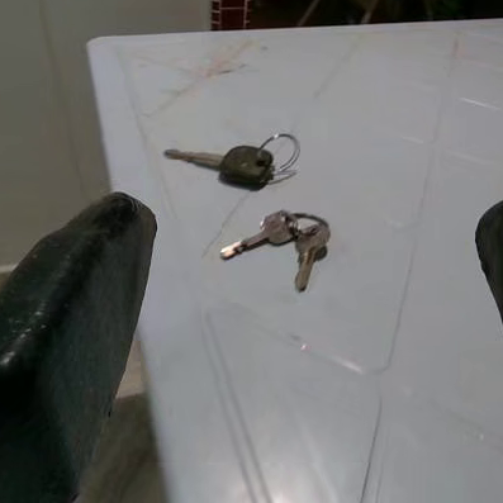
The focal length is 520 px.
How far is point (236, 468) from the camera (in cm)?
19.2
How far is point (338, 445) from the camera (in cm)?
20.3
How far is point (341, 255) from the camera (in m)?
0.294
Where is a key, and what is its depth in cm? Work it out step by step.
Position in the image: (278, 227)
Opposite edges: (225, 246), (296, 222)
Size in the image = √((296 − 225)² + (246 − 222)²) = 75 px
True size ≈ 4.4 cm
Distance = focal length × true size ÷ size in the image = 520 × 4.4 ÷ 75 = 30.5 cm
